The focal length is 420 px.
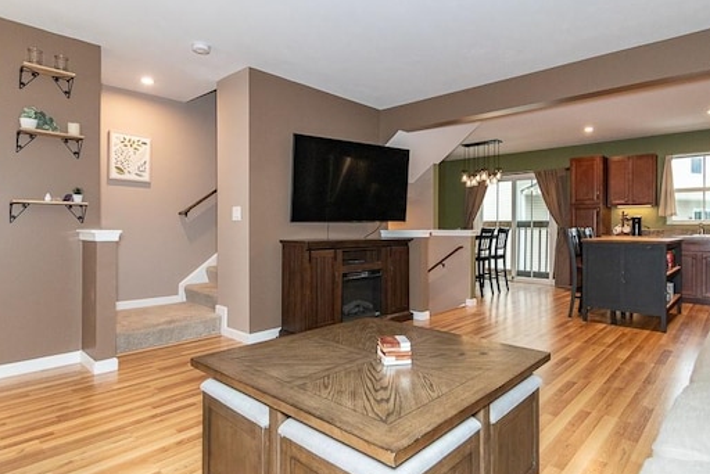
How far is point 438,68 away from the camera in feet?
12.5

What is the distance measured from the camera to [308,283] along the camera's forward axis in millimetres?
3816

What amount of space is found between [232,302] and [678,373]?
3.77 meters

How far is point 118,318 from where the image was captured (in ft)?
13.4

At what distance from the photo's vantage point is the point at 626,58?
3.28 meters

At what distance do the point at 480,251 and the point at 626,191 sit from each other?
2545mm

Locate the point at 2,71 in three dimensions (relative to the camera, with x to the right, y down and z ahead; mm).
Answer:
(-2446, -1153, 3032)

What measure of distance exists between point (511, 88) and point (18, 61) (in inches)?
158

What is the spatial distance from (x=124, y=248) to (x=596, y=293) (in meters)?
5.21

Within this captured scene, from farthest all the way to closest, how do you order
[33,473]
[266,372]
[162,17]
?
1. [162,17]
2. [33,473]
3. [266,372]

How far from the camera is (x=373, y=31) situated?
3.10 m

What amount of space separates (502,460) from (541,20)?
281cm

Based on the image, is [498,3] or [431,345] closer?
[431,345]

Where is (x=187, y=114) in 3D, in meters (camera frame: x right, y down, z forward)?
(-1.99, -1.47, 5.10)

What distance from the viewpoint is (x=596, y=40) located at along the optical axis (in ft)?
10.3

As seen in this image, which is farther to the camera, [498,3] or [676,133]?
[676,133]

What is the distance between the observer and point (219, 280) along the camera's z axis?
168 inches

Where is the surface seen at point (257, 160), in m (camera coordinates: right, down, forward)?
(-0.91, -0.72, 3.95)

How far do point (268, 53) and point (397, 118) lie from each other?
1928 millimetres

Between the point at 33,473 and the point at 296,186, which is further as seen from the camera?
the point at 296,186

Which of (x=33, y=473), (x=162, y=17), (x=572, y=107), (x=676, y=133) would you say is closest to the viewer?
(x=33, y=473)

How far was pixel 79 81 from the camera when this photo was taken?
334cm

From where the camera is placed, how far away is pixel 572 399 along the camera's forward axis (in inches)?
101
